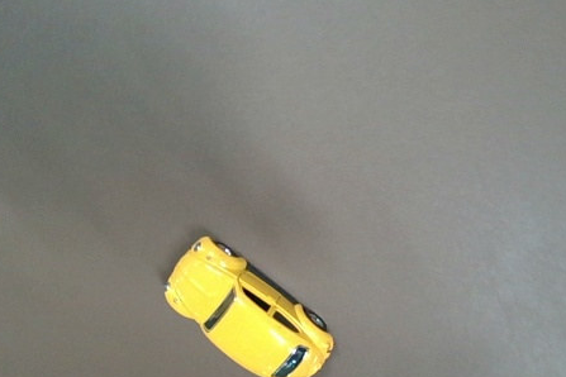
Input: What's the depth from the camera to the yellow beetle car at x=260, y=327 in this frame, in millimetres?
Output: 268 mm
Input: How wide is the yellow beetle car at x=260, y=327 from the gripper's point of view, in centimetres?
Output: 5.1 cm
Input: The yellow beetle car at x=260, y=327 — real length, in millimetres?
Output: 103 mm
